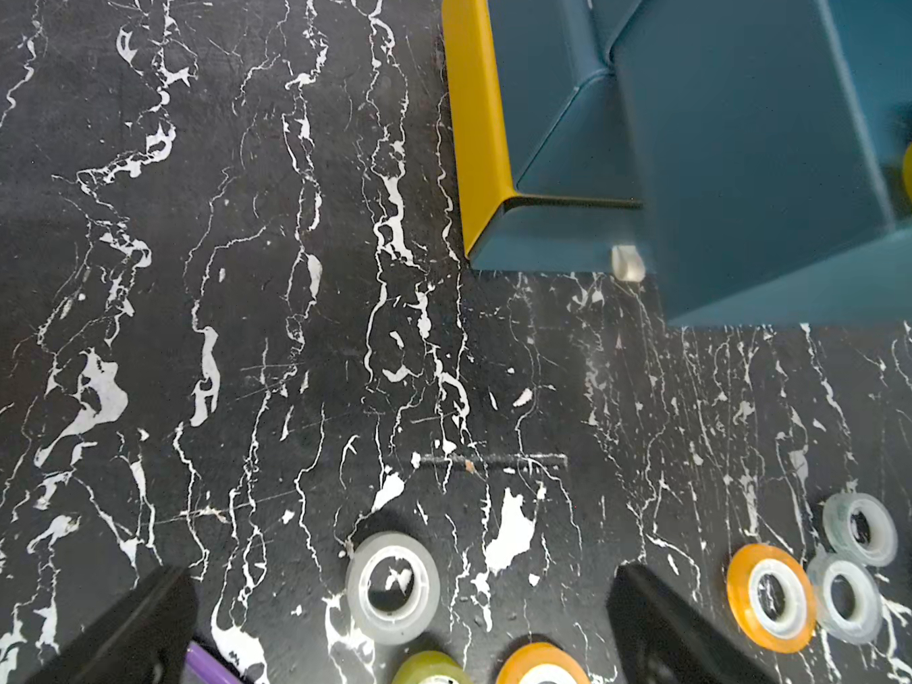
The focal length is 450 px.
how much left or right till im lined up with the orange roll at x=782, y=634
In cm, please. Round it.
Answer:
22 to the right
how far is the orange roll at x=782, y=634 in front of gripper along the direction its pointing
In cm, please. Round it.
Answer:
10
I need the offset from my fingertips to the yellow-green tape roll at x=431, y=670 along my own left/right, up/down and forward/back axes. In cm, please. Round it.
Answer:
1 to the right / 15 down / 6 forward
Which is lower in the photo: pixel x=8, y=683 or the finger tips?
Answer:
pixel x=8, y=683
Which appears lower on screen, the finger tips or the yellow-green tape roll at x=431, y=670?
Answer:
the yellow-green tape roll at x=431, y=670
